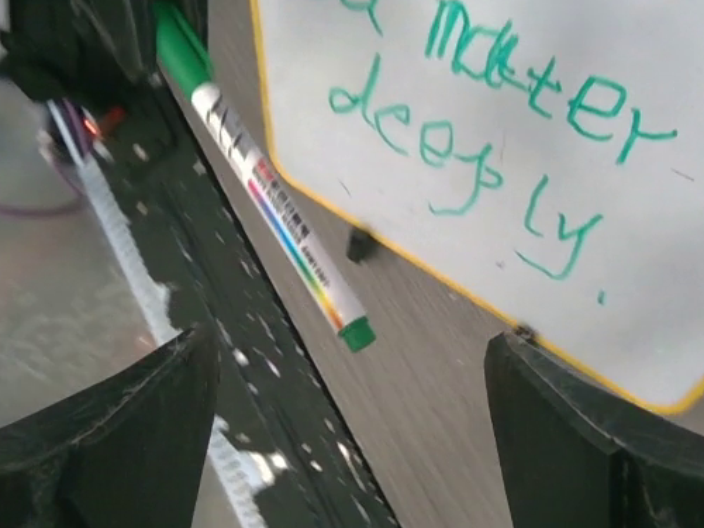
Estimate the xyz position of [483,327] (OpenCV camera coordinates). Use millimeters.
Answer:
(100, 48, 458)

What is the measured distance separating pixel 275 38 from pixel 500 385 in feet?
1.097

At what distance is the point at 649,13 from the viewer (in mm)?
241

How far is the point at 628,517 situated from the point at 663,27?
230 mm

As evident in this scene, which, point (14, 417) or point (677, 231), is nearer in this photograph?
point (677, 231)

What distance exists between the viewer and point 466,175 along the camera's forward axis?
0.364 m

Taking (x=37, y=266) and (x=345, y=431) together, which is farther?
(x=37, y=266)

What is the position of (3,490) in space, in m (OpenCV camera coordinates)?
(-0.035, 0.023, 0.061)

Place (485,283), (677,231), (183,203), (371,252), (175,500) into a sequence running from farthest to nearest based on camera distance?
1. (183,203)
2. (371,252)
3. (485,283)
4. (677,231)
5. (175,500)

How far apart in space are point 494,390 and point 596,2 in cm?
19.3

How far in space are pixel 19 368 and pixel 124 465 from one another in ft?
2.092

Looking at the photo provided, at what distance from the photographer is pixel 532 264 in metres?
0.374

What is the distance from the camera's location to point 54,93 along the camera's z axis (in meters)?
0.527

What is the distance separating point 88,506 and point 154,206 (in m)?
0.536

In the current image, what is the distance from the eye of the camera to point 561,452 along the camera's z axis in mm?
95

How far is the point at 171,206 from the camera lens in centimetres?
57.9

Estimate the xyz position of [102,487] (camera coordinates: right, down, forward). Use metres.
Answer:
(-0.035, 0.031, 0.085)

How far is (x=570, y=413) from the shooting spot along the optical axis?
9.2 cm

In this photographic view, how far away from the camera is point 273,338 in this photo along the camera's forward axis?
0.528m

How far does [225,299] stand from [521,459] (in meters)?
0.457

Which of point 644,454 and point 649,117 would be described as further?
point 649,117

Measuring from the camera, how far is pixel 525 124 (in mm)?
314

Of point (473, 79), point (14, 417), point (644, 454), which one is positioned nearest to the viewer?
point (644, 454)
